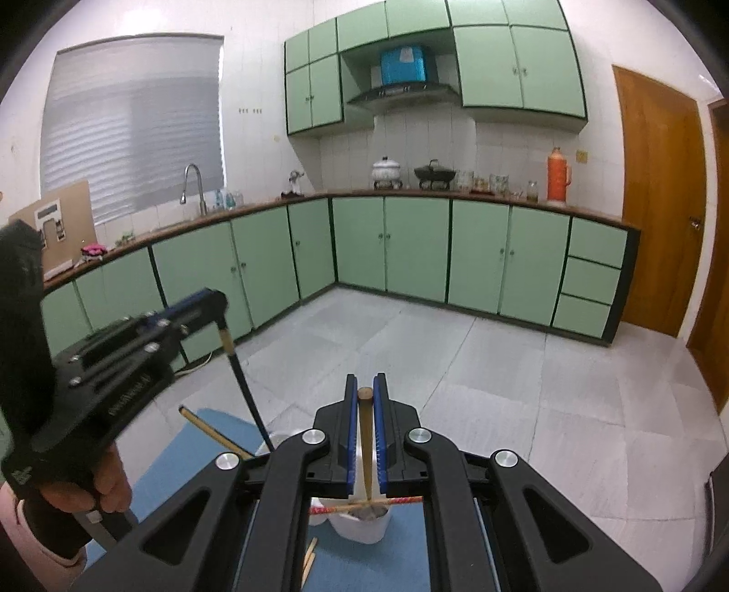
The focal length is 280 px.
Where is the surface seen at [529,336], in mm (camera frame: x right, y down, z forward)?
(1012, 162, 1500)

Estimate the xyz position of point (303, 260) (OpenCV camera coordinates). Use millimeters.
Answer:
(-436, -353, 1941)

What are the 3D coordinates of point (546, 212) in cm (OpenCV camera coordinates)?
(99.9, -53.5, 123.4)

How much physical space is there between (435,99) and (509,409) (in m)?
1.99

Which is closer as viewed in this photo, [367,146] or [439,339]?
[439,339]

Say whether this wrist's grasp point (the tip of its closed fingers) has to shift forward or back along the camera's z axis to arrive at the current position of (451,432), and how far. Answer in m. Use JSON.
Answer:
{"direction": "forward", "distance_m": 0.841}

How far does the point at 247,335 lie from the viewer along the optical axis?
5.544 ft

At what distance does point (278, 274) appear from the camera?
5.758ft

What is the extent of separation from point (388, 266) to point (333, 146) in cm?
141.4

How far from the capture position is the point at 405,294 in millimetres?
2011

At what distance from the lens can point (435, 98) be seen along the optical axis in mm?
1514

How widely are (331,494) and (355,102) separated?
7.283 feet

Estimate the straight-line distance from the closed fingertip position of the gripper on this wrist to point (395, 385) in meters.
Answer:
1.16

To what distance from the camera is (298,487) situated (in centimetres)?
5.6

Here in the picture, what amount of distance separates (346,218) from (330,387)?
1289 millimetres

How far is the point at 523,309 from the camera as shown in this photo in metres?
1.54

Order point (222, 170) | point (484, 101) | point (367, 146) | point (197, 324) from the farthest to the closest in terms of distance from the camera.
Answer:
point (367, 146) > point (222, 170) > point (484, 101) > point (197, 324)

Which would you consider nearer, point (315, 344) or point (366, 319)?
point (315, 344)

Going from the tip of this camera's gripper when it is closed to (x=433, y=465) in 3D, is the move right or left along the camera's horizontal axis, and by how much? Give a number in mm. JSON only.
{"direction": "right", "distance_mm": 17}

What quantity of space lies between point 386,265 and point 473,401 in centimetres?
119.3

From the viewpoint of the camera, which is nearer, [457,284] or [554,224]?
[554,224]

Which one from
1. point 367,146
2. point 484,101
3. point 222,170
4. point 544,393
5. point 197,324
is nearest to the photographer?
point 197,324

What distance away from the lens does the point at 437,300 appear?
1885 millimetres

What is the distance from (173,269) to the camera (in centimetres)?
115.5

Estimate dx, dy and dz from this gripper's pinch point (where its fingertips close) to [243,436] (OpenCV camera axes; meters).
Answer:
(-0.209, 0.182, 0.286)

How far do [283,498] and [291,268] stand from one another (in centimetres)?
189.3

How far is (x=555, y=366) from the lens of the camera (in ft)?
4.01
